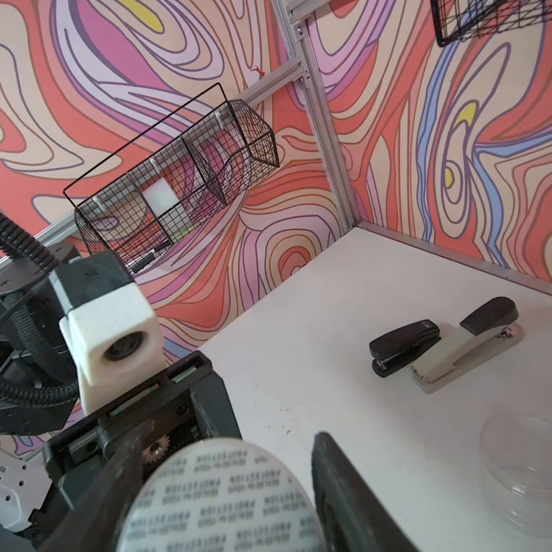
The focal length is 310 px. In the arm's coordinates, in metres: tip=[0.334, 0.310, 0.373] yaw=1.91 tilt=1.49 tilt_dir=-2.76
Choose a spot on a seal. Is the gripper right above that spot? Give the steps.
Seal: pixel (216, 497)
Where the gripper would land: (233, 451)
Error right in the image ≈ -0.002 m
Error up in the image ≈ -0.014 m
Image right, in the arm's axes = (cos(yaw), sin(yaw)) = (cos(1.91), sin(1.91)) = (-0.333, 0.943)
Image up, in the arm's axes = (-sin(yaw), cos(yaw)) = (-0.943, -0.333)
Move = error right × image right + error up × image up = -0.002 × (-0.333, 0.943) + (-0.014) × (-0.943, -0.333) = (0.014, 0.003) m
New position = tip + move = (0.334, 0.310) + (0.014, 0.003) = (0.348, 0.313) m
Distance to move = √(0.014² + 0.003²) = 0.014 m
Lined up (within 0.02 m)? 0.014 < 0.02, so yes
